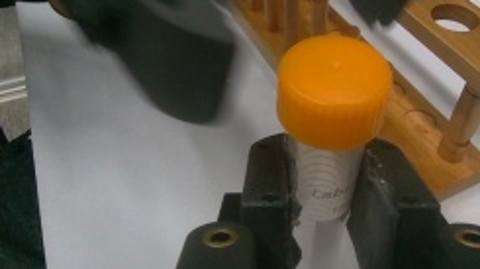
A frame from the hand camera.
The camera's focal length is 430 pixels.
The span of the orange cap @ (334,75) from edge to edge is 0.016 metres.
